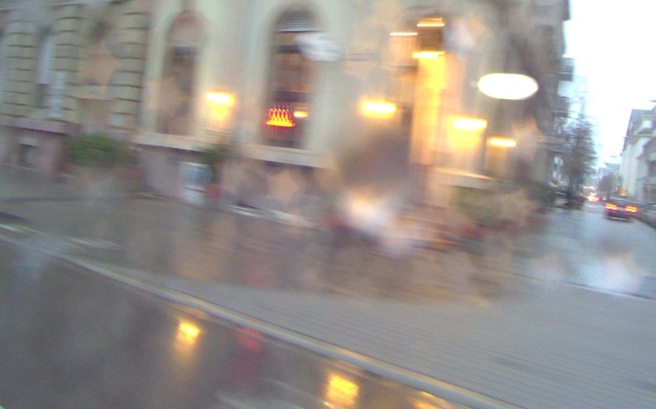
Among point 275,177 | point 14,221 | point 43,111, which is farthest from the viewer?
point 43,111

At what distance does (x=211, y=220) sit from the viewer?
11955 millimetres

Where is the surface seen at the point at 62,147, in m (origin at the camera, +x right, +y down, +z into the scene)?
(-8.74, -1.85, 18.28)

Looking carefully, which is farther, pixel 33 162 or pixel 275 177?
pixel 33 162

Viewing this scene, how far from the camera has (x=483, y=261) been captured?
10.7 m

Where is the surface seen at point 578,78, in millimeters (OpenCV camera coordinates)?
(4490, -2176, 9122)

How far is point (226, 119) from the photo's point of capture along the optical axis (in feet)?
45.8

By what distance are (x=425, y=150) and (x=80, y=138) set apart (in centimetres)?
955

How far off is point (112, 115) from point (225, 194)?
28.0 feet

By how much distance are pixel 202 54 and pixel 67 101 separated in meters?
6.32

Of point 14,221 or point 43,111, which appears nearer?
point 14,221

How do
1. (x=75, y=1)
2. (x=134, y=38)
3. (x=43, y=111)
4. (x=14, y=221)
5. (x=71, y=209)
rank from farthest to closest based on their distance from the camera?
1. (x=43, y=111)
2. (x=75, y=1)
3. (x=134, y=38)
4. (x=71, y=209)
5. (x=14, y=221)

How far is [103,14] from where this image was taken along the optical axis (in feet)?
56.2

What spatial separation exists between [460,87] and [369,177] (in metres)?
3.08

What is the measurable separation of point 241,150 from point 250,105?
3.69ft

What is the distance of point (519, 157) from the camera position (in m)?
21.0

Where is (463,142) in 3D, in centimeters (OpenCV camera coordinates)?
(314, -137, 1204)

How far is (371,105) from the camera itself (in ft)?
37.5

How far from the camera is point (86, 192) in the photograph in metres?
14.7

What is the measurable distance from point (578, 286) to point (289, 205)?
21.5ft

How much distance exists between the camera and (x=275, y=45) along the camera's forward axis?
13266 millimetres

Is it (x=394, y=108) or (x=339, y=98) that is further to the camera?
(x=394, y=108)

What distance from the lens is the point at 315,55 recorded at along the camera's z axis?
11.5 metres
